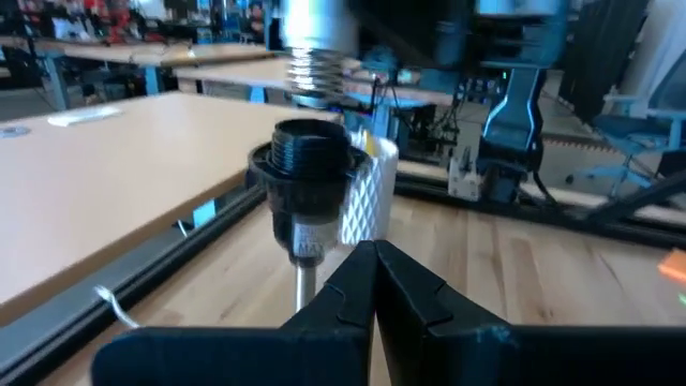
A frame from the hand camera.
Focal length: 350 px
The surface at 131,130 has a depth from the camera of 0.93 metres.
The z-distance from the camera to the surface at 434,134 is 3.09 metres.
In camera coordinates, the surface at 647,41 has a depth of 3.34 metres.
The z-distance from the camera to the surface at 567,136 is 3.68 metres.
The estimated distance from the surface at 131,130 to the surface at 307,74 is 0.97 metres.
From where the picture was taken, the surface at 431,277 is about 0.08 metres away.
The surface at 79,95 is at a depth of 2.88 metres.
